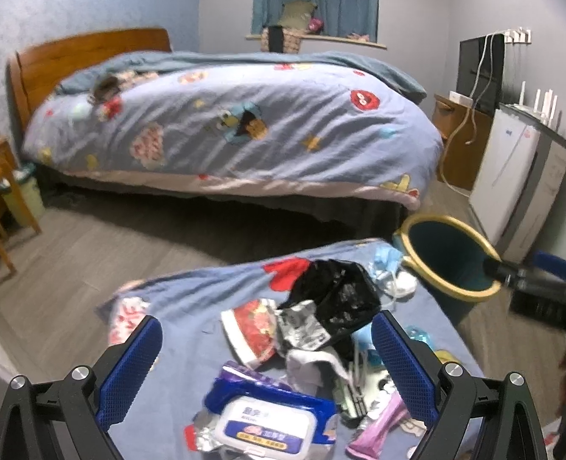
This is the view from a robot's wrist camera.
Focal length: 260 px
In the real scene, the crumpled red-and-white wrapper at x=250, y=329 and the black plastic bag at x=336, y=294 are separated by 12.5 cm, point to point.
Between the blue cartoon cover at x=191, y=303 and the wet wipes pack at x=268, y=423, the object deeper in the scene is the blue cartoon cover.
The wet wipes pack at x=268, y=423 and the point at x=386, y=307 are 26.0 cm apart.
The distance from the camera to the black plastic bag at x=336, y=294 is 28.3 cm.
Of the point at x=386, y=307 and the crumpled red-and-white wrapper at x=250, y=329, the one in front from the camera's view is the crumpled red-and-white wrapper at x=250, y=329.
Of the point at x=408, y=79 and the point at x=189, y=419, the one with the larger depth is the point at x=408, y=79.
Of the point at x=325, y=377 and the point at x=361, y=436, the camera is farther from the point at x=325, y=377.
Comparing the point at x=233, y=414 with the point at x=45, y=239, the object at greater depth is the point at x=45, y=239.
